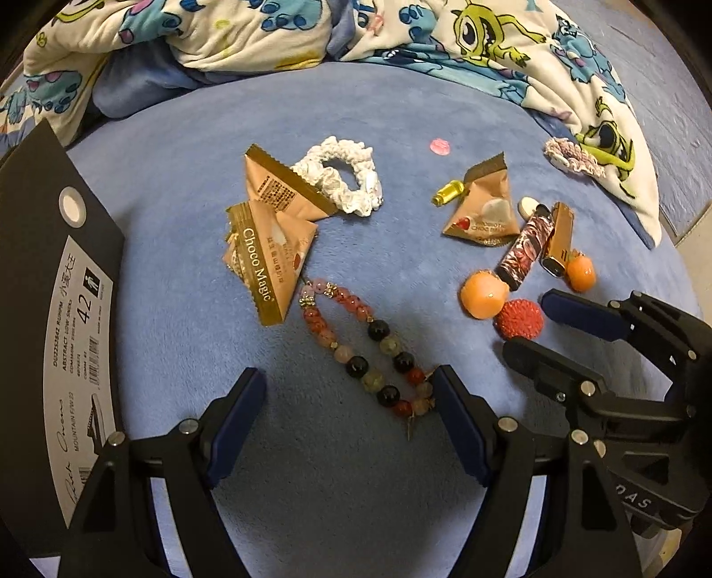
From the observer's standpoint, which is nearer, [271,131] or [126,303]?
[126,303]

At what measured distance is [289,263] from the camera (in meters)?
0.124

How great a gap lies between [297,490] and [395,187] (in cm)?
18.3

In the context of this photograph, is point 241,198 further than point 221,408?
Yes

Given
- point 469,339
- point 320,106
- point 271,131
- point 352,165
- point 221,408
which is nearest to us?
point 221,408

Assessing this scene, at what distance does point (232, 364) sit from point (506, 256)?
6.29 inches

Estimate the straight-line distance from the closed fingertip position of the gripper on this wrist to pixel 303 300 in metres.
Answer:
0.040

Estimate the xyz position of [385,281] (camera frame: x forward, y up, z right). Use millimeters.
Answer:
(140, 8, 18)

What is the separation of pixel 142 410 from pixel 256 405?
0.240 feet

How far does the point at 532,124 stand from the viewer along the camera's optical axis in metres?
0.248

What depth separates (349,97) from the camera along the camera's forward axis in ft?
0.799

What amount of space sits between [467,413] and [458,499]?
0.057 meters

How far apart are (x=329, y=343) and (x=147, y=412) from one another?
10.5 centimetres

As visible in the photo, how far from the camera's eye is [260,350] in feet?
0.402

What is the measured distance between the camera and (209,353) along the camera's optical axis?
12.0 cm

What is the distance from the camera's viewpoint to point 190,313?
0.425ft

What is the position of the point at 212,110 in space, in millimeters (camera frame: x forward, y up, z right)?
(242, 224, -164)

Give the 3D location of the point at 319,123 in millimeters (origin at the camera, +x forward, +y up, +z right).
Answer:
(213, 158, -27)

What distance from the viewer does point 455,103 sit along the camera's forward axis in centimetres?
25.2

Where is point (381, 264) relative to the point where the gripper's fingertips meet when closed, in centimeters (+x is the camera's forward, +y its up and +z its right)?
(1.4, 5.2, 1.7)

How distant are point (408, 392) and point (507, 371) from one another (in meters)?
0.054

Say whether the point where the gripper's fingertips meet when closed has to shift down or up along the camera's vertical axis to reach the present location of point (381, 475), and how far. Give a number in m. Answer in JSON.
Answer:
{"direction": "down", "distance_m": 0.041}

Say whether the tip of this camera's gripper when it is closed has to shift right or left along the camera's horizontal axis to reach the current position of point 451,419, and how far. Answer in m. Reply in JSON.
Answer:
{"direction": "right", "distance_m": 0.037}

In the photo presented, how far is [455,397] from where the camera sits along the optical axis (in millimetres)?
87

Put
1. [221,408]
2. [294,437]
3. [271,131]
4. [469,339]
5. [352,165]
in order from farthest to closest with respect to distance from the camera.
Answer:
[271,131]
[352,165]
[469,339]
[294,437]
[221,408]

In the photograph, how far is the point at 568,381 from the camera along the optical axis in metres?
0.082
